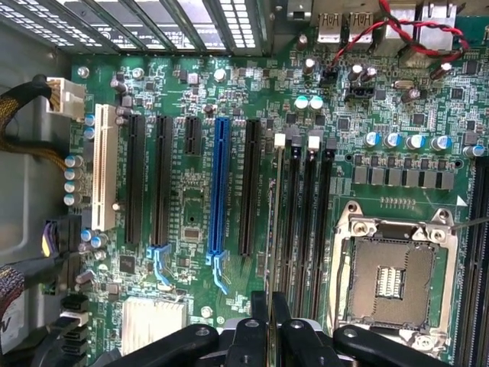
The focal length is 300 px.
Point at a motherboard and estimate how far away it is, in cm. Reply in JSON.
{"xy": [228, 177], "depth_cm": 20.5}
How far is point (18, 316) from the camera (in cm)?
20.0
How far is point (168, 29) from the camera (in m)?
0.171
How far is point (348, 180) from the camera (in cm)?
19.7
